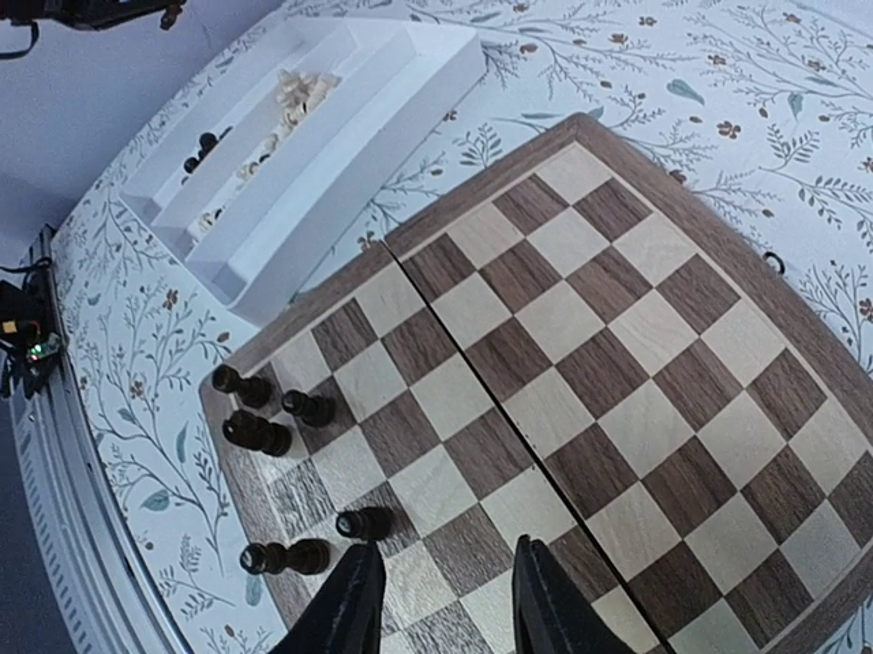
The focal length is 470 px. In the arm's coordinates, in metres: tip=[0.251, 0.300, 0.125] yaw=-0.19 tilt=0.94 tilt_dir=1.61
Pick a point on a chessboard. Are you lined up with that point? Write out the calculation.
Chessboard: at (565, 361)
Spot straight below the gripper: (512, 549)
Gap right in the picture ≈ 0.029 m
Gap up in the picture ≈ 0.077 m
Picture right, in the arm's axes = (cos(yaw), sin(yaw)) = (cos(-0.19), sin(-0.19)) = (0.982, -0.189)
Picture up, in the arm's axes = (-sin(yaw), cos(yaw)) = (0.189, 0.982)
Move = gap right × picture right + gap up × picture up = 0.029 × (0.982, -0.189) + 0.077 × (0.189, 0.982) = (0.043, 0.070) m
New position = tip + move = (0.251, 0.300) + (0.043, 0.070) = (0.294, 0.370) m
Distance to move = √(0.043² + 0.070²) = 0.082 m
Lined up (within 0.02 m)? 0.082 ≥ 0.02, so no
